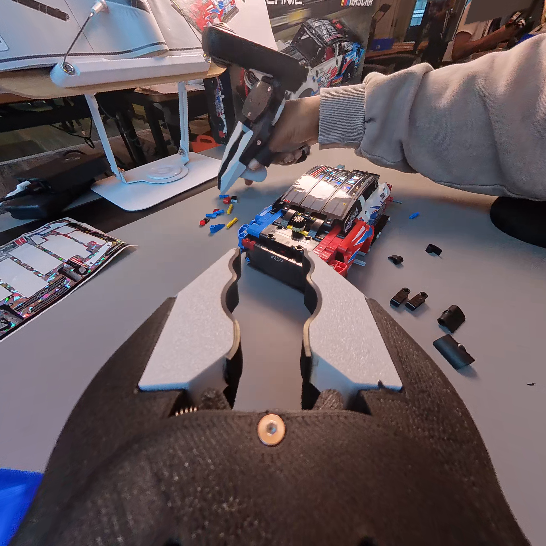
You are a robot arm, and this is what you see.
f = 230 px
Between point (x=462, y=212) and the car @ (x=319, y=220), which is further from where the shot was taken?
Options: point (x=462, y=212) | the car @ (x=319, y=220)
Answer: point (x=462, y=212)
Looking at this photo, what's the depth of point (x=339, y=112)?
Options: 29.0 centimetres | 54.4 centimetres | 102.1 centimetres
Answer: 29.0 centimetres
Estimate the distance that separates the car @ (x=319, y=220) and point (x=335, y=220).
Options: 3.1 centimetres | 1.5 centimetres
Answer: 1.5 centimetres
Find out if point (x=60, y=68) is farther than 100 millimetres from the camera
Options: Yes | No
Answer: Yes
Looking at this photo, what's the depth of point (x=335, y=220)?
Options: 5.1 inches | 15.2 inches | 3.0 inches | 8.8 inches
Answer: 8.8 inches
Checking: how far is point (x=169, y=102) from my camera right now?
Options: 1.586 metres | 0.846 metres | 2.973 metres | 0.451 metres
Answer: 1.586 metres
